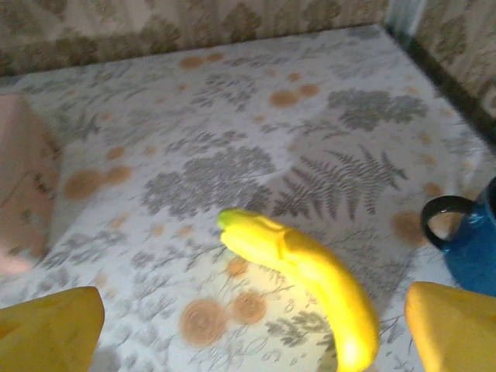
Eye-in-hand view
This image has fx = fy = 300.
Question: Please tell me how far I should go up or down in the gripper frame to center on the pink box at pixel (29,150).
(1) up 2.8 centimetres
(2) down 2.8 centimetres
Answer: (2) down 2.8 centimetres

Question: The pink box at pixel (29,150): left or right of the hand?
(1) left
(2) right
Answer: (1) left

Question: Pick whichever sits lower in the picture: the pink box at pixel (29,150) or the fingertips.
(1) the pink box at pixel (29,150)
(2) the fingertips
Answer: (2) the fingertips

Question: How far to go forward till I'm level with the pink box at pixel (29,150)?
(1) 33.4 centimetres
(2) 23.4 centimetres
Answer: (2) 23.4 centimetres

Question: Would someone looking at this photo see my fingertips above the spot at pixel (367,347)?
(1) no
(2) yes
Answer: (2) yes

